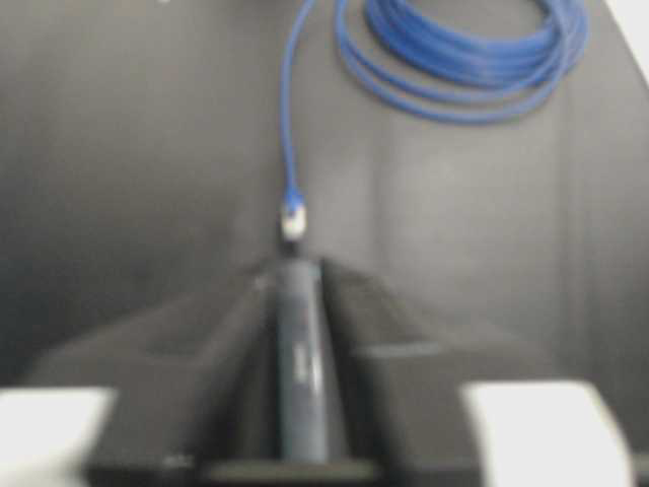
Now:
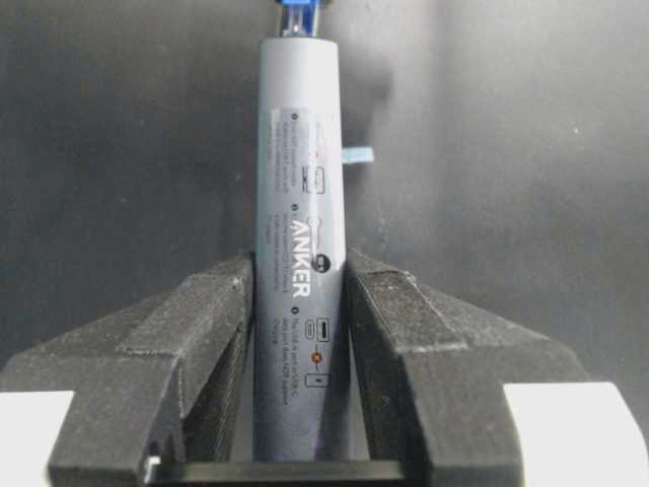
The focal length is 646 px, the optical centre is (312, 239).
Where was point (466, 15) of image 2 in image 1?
[388, 215]
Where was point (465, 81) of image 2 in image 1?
[389, 253]
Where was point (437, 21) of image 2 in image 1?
[370, 218]
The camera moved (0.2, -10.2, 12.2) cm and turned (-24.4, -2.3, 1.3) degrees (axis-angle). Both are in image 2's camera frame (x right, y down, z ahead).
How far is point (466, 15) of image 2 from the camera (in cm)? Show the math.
In image 1: (388, 215)
Lens distortion: small
Without the rotation = (388, 215) rotated by (24.4, 2.3, -1.3) degrees = (421, -87)
Shift in y = -87 - 15 = -102 px
Pixels from centre = -87 - 239 = -326 px
Depth = (focal length · move down - pixels from centre · move ahead) / shift = (646 · (-10.2) - (-326) · 12.2) / (-102) = (-6589.2 - (-3977.2)) / (-102) = -2612 / (-102) = 25.6 cm
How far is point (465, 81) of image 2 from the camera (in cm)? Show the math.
In image 1: (389, 253)
Lens distortion: small
Without the rotation = (389, 253) rotated by (24.4, 2.3, -1.3) degrees = (421, -40)
Shift in y = -40 - 81 = -121 px
Pixels from centre = -40 - 239 = -279 px
Depth = (focal length · move down - pixels from centre · move ahead) / shift = (646 · (-10.2) - (-279) · 12.2) / (-121) = (-6589.2 - (-3403.8)) / (-121) = -3185.4 / (-121) = 26.3 cm
